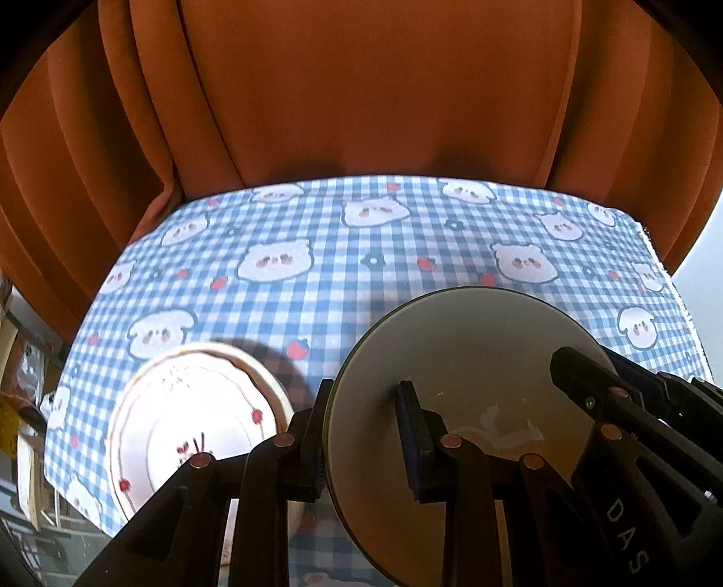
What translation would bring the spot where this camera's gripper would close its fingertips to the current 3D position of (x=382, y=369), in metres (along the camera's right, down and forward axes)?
(0.007, -0.013, -0.020)

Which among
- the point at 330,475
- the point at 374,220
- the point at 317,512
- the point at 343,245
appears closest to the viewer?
the point at 330,475

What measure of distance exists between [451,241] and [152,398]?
15.48 inches

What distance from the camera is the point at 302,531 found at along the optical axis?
6.63 inches

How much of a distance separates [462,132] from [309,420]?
1.600 ft

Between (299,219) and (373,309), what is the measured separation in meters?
0.203

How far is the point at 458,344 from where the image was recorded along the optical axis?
0.126 metres

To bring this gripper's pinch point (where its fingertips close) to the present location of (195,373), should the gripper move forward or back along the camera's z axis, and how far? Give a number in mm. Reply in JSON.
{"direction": "forward", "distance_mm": 69}

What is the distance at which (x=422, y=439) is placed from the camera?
7.7 centimetres

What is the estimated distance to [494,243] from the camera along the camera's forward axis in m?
0.354

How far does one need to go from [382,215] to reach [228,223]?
0.252 m

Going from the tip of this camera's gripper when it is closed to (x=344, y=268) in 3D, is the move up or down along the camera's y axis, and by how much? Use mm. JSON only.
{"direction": "up", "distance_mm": 91}

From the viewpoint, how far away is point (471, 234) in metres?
0.365

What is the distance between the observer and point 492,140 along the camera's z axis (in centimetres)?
37.9

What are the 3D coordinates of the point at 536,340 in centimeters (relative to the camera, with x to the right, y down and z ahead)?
(8.2, 1.2, 11.5)

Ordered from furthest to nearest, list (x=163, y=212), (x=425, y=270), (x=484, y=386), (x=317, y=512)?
(x=163, y=212) > (x=425, y=270) > (x=317, y=512) > (x=484, y=386)

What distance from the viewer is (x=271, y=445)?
0.073 m

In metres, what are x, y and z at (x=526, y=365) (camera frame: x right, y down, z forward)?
(0.080, 0.024, 0.120)

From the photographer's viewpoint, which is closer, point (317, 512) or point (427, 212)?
point (317, 512)

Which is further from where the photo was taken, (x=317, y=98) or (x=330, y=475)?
(x=317, y=98)

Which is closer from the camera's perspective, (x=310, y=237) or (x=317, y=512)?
(x=317, y=512)

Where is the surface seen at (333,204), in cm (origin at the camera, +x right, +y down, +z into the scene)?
(-4.8, -17.3, 40.9)

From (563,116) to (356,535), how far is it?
0.593 m

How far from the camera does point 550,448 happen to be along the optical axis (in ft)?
0.347

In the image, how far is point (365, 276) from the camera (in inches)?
12.61

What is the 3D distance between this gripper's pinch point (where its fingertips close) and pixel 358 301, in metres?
0.176

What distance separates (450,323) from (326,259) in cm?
24.4
